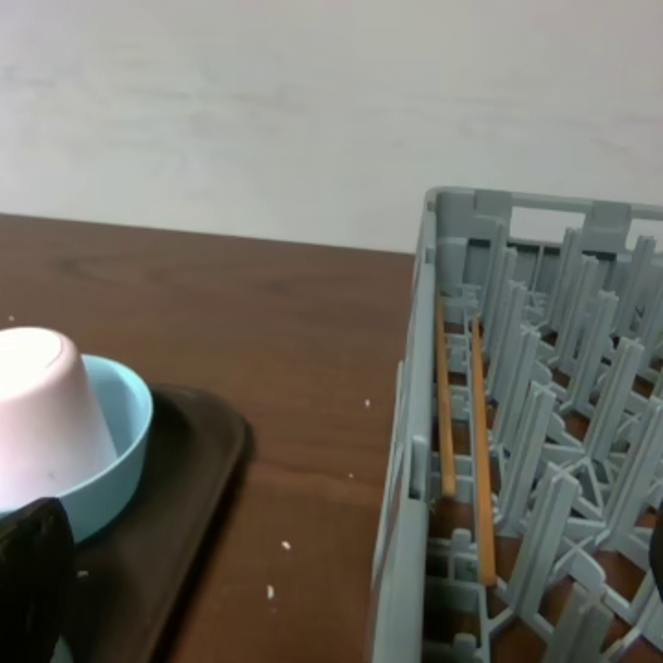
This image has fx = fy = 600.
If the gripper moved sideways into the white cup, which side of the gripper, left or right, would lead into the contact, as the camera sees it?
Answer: left
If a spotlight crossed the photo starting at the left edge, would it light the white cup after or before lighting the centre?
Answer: before
